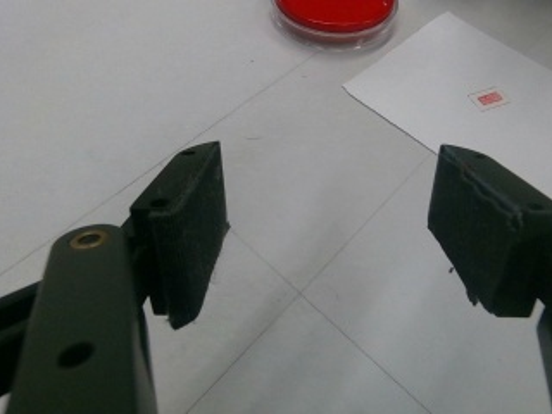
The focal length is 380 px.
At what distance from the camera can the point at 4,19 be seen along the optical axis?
24.0cm

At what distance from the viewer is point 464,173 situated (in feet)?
0.29

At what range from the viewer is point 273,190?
0.574 feet

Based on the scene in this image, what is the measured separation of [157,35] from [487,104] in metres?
0.20

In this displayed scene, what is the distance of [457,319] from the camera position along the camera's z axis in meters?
0.14

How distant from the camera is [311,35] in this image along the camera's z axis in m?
0.22

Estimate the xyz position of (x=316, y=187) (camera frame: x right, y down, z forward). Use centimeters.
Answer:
(1.9, -0.9, 17.5)

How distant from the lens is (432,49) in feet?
0.73

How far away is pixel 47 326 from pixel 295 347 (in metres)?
0.10

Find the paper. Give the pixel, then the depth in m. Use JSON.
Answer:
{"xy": [525, 112], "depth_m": 0.197}

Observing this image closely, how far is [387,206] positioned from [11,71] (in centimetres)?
21.6

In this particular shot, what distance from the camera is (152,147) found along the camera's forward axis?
0.619 feet

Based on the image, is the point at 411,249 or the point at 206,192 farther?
the point at 411,249

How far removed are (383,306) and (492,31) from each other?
0.20m

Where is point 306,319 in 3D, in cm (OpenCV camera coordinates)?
(1.2, 4.4, 14.5)

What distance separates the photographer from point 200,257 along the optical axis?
86 mm

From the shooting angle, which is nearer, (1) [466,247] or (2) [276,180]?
(1) [466,247]

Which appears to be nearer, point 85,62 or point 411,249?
point 411,249
